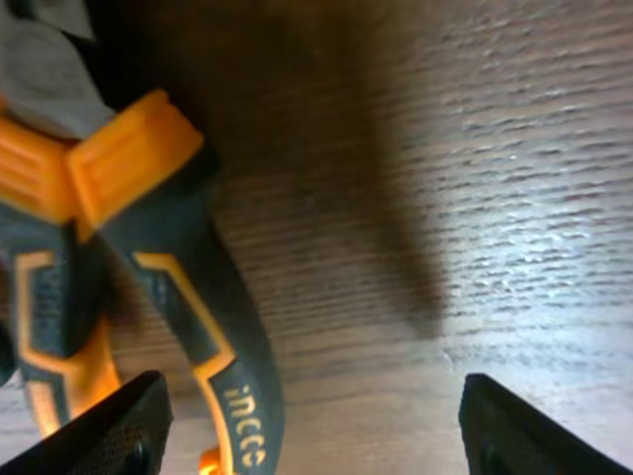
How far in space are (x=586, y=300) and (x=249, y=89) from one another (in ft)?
0.286

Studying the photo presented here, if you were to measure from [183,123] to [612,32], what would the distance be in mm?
73

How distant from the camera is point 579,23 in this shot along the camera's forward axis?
6.9 centimetres

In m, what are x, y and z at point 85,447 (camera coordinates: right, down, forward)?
(-0.034, 0.031, 0.062)

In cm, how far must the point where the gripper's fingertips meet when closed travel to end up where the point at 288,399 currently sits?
2.6

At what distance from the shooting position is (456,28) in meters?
0.070

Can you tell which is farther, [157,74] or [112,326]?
[112,326]

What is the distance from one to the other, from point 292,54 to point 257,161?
21 millimetres

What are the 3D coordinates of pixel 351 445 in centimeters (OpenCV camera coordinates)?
(1.0, 6.2, 12.8)

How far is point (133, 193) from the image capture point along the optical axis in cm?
6.9

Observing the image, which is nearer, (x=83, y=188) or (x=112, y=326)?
(x=83, y=188)

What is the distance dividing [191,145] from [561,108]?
0.065 metres

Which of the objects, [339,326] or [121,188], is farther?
[339,326]

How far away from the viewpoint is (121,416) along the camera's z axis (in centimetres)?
7.3

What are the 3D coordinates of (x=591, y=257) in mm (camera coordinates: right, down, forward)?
(59, 4, 92)

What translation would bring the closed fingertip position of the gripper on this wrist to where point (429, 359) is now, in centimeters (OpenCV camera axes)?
(3.0, -0.4, 1.4)

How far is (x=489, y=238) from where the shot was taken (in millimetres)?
90

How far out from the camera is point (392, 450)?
0.129 metres

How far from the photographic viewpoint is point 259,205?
88 millimetres

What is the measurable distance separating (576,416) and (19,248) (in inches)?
5.57

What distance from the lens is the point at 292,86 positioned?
7.5 centimetres

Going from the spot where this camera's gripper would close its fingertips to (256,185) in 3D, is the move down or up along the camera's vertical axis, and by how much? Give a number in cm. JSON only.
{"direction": "up", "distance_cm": 4.5}

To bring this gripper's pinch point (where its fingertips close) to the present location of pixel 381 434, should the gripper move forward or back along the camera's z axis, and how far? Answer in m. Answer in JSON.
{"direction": "forward", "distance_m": 0.030}

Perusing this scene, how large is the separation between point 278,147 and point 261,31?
2.0 centimetres

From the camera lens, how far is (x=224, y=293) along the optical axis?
0.085 metres
